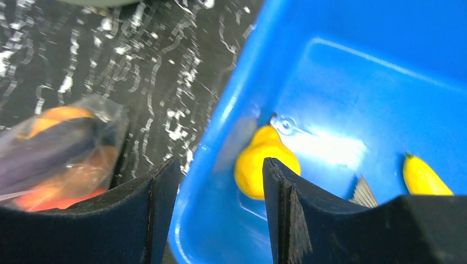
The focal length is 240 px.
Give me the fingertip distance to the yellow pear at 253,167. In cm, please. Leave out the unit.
9.2

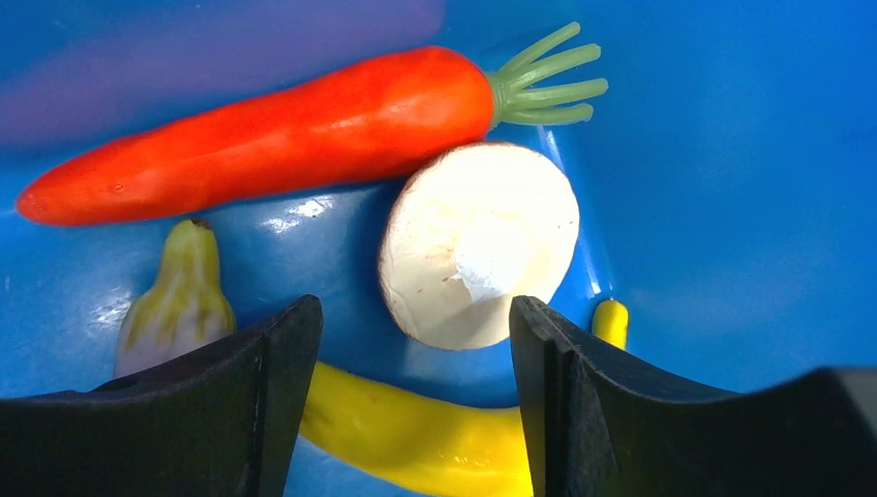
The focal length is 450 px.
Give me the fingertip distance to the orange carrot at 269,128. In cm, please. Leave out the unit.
7.0

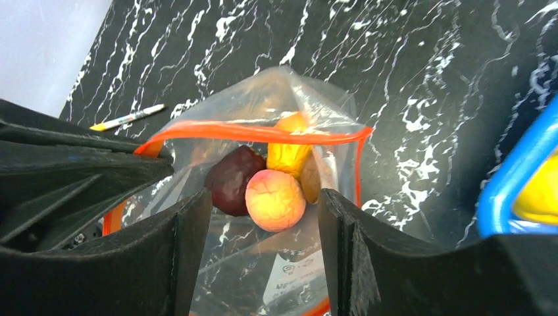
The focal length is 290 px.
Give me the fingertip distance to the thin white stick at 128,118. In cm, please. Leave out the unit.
41.0

